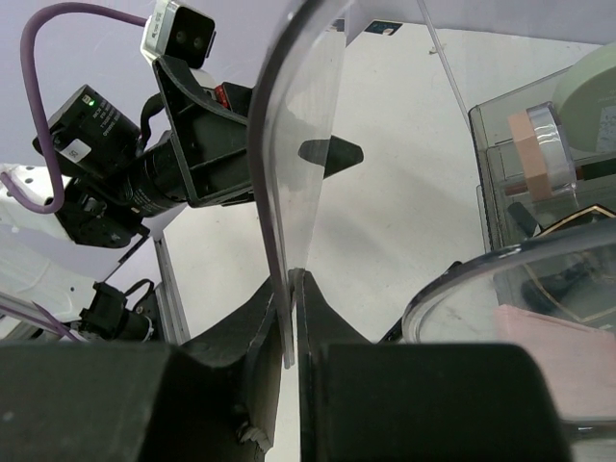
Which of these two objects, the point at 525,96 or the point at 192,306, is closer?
the point at 525,96

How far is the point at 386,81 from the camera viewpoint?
0.70 m

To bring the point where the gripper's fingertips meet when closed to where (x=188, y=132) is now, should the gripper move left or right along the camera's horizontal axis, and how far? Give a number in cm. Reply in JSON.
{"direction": "left", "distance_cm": 7.3}

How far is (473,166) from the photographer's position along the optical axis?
0.48 metres

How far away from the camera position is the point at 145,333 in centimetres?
66.2

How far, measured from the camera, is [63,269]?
1.831 ft

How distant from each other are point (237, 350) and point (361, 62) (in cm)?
82.8

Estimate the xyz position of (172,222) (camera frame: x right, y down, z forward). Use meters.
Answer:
(-0.322, -0.033, 0.892)

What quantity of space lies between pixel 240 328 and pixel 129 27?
2.640ft

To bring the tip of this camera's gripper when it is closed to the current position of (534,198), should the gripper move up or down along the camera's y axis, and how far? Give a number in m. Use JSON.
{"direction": "up", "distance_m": 0.043}

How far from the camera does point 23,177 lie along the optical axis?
360mm

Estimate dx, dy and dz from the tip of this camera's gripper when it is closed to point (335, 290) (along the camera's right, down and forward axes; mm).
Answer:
(42, 55, 354)

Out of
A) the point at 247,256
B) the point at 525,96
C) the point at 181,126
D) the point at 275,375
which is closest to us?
the point at 275,375

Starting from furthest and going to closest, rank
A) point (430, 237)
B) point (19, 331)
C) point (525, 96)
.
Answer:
point (19, 331), point (430, 237), point (525, 96)

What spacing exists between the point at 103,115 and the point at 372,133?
0.45 m

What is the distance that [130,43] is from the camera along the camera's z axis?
71.2 centimetres

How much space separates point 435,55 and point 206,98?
553 millimetres

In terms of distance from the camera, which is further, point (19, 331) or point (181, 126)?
point (19, 331)

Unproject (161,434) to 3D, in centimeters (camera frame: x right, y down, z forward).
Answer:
(-1.4, 1.8, 3.5)

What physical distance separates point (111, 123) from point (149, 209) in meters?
0.08

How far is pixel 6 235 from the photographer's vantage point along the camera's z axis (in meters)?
0.49

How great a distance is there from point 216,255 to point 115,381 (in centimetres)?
69.8

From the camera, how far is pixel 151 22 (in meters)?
0.28

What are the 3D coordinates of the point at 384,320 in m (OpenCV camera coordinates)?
(0.088, 0.098, 0.438)

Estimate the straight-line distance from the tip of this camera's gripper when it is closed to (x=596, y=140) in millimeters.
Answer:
236

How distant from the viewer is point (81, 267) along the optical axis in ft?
2.94

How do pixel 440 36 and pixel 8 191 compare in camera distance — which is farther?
pixel 440 36
